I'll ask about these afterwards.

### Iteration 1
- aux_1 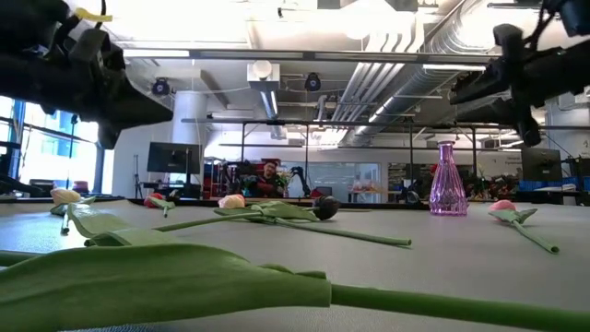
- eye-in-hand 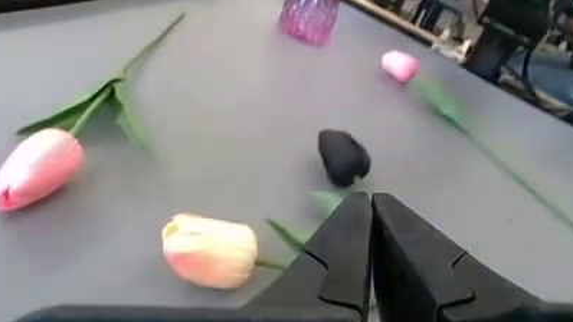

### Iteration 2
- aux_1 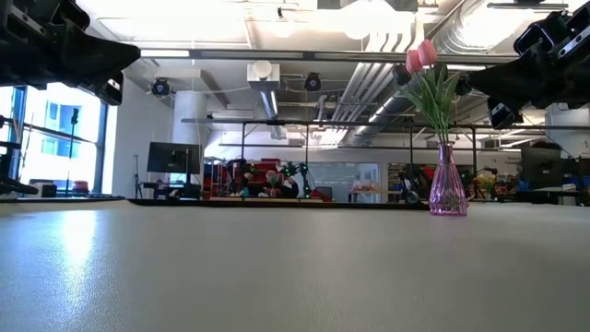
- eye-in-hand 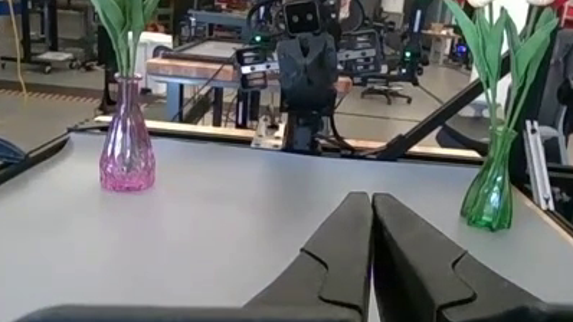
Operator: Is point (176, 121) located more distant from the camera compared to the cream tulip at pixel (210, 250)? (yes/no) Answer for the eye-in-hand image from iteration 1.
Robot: yes
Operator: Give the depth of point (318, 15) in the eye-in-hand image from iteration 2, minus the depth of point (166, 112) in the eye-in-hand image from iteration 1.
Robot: 226 mm
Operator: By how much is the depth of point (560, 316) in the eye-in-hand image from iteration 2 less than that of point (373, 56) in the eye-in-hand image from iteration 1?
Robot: 571 mm
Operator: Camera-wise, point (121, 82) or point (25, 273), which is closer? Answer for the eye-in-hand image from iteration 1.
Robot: point (25, 273)
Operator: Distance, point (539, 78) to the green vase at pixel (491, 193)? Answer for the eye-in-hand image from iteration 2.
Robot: 244 mm
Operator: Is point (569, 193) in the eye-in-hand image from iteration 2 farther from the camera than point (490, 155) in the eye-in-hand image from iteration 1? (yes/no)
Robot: yes
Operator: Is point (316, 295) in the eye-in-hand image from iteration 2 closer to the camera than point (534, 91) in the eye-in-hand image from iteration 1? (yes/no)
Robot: yes
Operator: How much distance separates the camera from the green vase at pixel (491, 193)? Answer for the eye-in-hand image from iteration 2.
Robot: 574 mm
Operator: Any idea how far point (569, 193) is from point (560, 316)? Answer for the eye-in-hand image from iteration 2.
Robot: 872 mm
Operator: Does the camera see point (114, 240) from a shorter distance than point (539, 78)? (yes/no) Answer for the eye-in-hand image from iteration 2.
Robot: yes
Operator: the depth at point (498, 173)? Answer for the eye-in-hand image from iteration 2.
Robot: 572 mm
